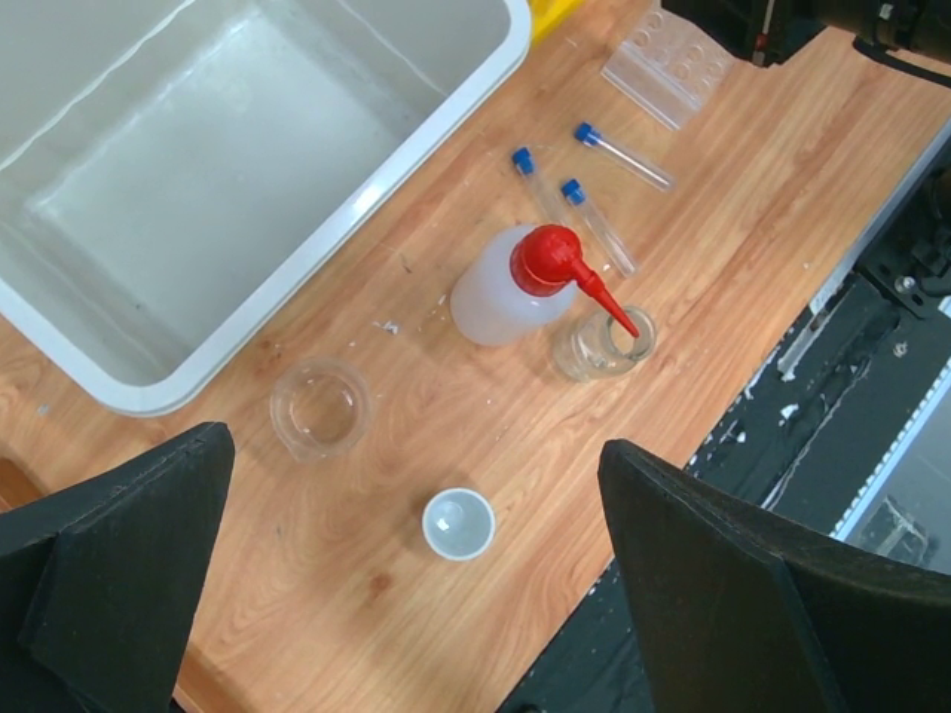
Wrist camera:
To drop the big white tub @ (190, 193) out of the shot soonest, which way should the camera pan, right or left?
right

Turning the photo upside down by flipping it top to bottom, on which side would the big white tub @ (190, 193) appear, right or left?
left

